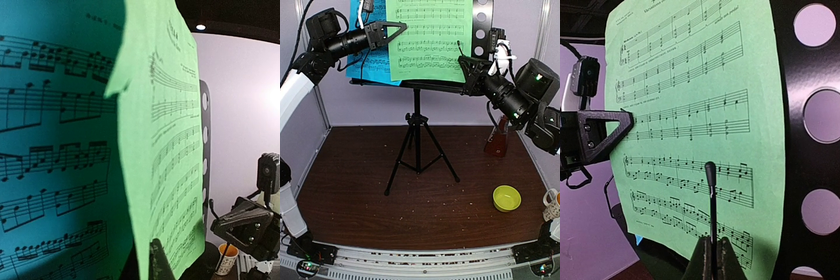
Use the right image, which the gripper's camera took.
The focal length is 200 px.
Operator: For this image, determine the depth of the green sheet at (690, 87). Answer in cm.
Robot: 14.1 cm
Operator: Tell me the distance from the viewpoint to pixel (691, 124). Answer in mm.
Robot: 143 mm
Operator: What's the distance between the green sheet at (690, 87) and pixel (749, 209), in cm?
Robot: 9.2 cm
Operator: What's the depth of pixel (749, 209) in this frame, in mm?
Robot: 103 mm
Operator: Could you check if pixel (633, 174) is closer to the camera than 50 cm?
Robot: Yes
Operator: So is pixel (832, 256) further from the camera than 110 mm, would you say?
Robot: No
